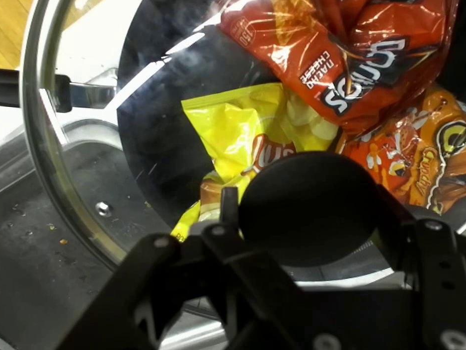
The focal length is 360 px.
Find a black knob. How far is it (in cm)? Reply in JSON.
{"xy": [307, 206], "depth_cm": 14.8}
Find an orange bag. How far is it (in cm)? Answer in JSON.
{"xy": [427, 156], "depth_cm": 24.7}
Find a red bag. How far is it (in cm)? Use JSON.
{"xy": [352, 57], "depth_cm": 22.6}
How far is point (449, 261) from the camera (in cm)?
9.9
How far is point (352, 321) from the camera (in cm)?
8.7
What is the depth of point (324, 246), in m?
0.153
